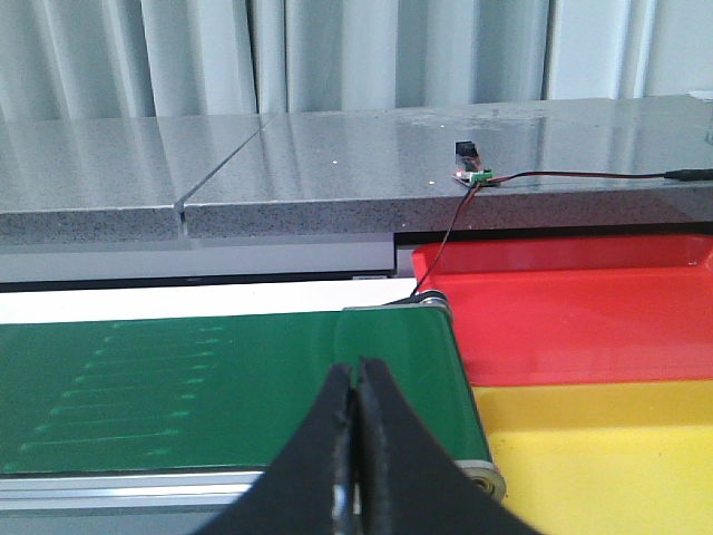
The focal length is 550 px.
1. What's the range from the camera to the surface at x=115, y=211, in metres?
0.571 metres
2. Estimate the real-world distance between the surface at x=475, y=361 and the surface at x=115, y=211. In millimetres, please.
390 millimetres
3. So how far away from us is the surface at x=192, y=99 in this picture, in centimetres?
120.0 centimetres
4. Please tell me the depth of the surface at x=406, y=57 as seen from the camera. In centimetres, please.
115.6 centimetres
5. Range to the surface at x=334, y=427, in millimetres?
85 millimetres
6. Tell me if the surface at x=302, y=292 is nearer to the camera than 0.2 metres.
No
